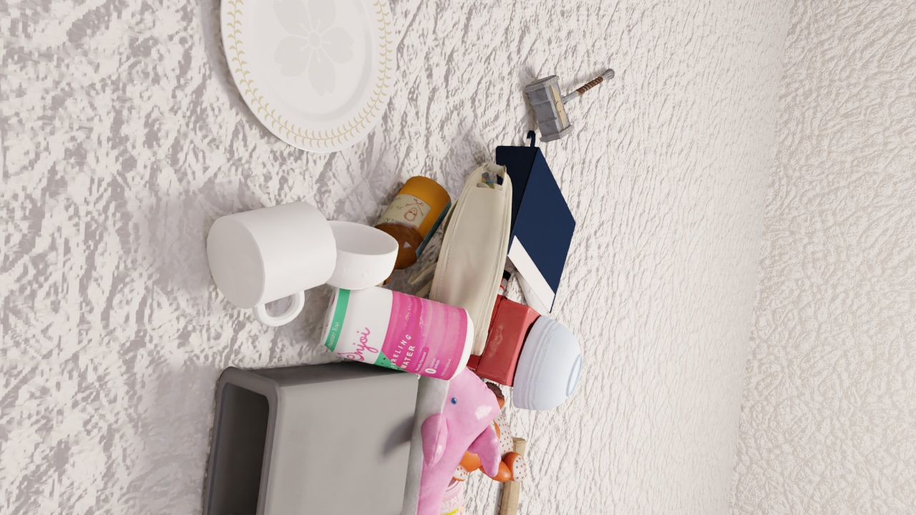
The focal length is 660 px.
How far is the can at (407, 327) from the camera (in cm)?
76.9
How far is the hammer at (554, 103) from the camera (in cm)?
118.0
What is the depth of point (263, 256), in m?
0.617
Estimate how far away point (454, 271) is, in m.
0.804
